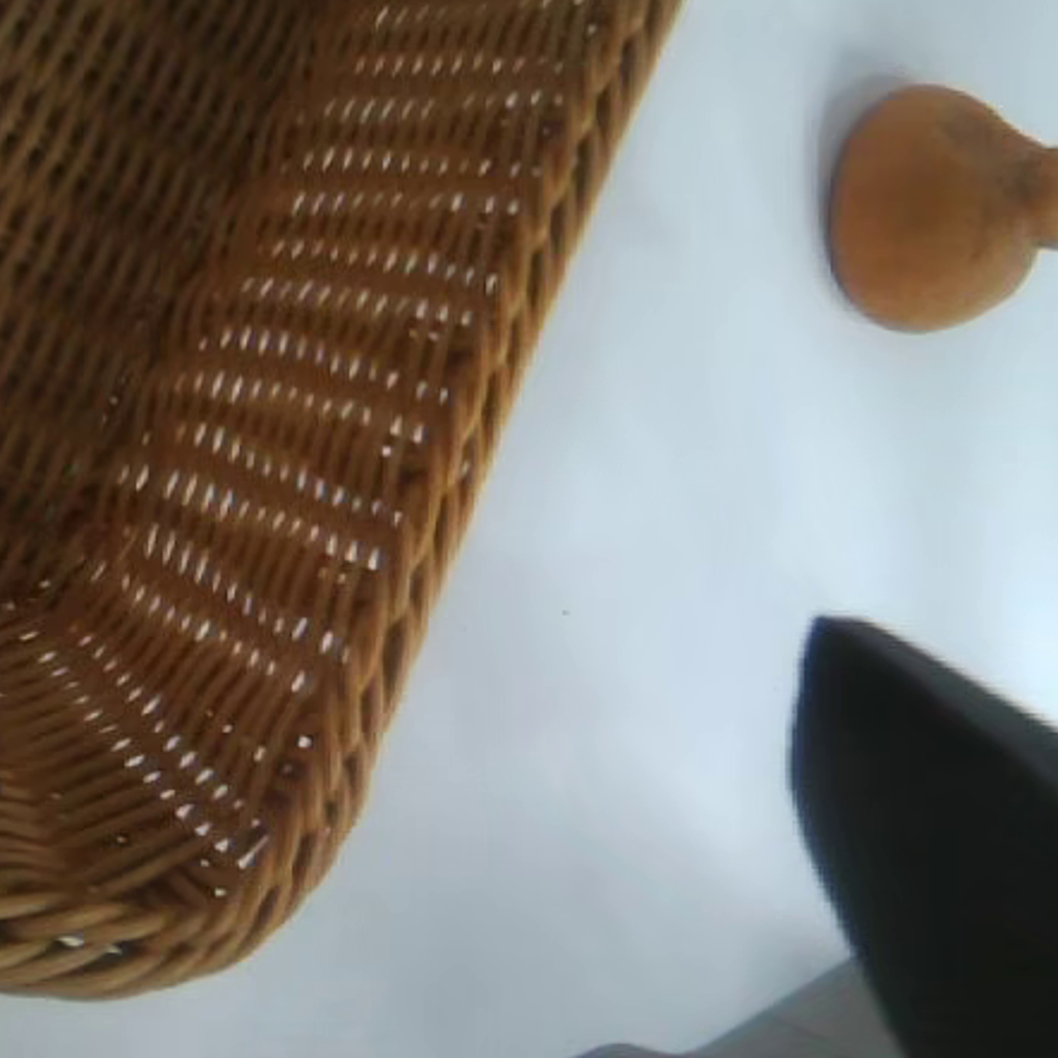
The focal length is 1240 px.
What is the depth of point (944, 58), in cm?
43.4
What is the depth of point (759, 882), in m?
0.450
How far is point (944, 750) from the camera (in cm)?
9.3
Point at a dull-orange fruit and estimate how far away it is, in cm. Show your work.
Pixel: (946, 202)
Opposite edges: (831, 163), (1032, 264)
Apparent size = √((1032 - 831)² + (264 - 163)²) = 225 px
Physical size ≈ 6.9 cm
Distance from the camera = focal length × physical size / apparent size = 1240 × 6.9 / 225 = 38.0 cm
